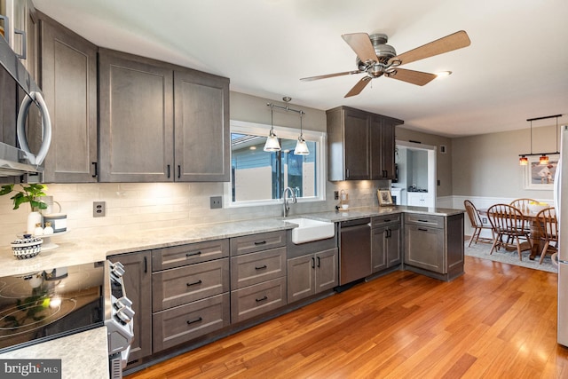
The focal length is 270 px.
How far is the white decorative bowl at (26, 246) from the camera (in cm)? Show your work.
Opposite edges: (10, 245), (42, 245)
True size ≈ 18.7 cm
Apparent size = 42 − 10 = 32 px
Distance from the camera = focal length × true size ÷ apparent size = 270 × 18.7 ÷ 32 = 157.8 cm
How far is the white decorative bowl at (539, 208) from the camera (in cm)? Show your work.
Opposite edges: (527, 207), (550, 206)
True size ≈ 40.1 cm
Apparent size = √((550 − 527)² + (207 − 206)²) = 23 px
Distance from the camera = focal length × true size ÷ apparent size = 270 × 40.1 ÷ 23 = 470.7 cm
